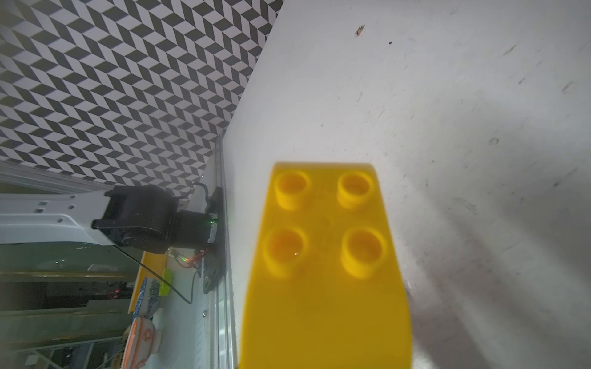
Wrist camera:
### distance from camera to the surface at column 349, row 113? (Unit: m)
0.17 metres from the camera.

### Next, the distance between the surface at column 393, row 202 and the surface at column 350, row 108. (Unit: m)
Straight line: 0.09 metres.

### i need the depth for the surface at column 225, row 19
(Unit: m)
Somewhere near 0.42 metres.

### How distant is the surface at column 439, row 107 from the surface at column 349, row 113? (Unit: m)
My estimate is 0.07 metres.

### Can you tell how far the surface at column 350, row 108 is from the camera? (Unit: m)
0.17 metres.

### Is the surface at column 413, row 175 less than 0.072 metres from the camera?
no

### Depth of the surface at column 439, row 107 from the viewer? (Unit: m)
The camera is 0.12 metres from the surface at column 439, row 107.

